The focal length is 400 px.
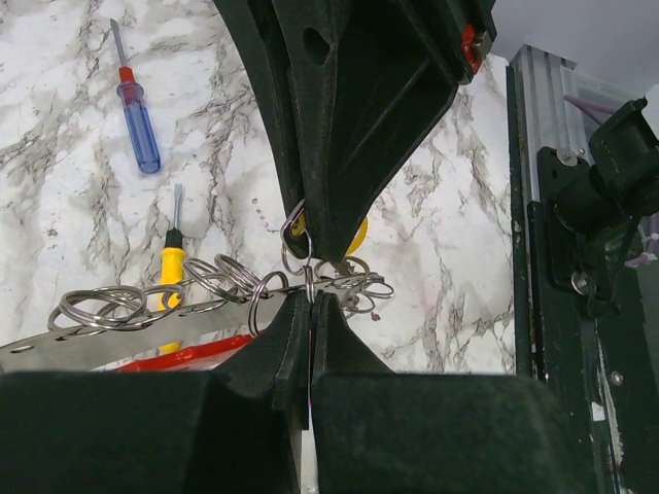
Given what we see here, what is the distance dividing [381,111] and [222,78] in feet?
1.198

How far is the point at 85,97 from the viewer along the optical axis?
1.277 feet

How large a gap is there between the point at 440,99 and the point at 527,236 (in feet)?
1.159

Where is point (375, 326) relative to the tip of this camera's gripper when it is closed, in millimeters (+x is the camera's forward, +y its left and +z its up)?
(204, -44, -47)

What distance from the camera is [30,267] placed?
0.307 metres

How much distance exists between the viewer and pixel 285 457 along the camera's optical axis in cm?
7.2

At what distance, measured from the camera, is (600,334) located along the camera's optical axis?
0.405 metres

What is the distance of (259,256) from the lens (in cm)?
35.7

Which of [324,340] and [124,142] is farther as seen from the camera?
[124,142]

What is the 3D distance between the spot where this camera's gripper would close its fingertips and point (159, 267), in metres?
0.228

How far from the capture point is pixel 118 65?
0.416 m

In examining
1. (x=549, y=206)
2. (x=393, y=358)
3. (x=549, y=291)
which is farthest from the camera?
(x=549, y=206)

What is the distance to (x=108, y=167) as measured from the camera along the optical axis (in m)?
0.361

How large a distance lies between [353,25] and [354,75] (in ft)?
0.047

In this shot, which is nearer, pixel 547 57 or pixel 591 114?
pixel 591 114

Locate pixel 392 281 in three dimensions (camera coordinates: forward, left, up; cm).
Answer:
(37.8, -5.6, -2.8)

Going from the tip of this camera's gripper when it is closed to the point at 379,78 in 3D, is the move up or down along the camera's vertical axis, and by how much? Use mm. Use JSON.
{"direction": "up", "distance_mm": 77}

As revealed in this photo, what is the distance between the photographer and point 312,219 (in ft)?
0.481

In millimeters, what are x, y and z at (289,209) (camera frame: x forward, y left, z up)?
(152, 16, 16)

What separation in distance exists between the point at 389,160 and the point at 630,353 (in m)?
0.399

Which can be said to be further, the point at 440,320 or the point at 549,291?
the point at 549,291

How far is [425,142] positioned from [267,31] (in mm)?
384

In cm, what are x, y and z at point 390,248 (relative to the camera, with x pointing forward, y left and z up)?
(39.4, -5.6, 0.3)

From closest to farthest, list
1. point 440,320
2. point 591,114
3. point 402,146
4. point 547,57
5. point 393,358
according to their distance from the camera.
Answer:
point 402,146 < point 393,358 < point 440,320 < point 591,114 < point 547,57

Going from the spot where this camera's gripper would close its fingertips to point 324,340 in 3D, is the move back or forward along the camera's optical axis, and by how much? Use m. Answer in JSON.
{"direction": "back", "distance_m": 0.053}

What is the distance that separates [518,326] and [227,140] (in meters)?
0.344

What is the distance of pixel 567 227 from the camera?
448 mm
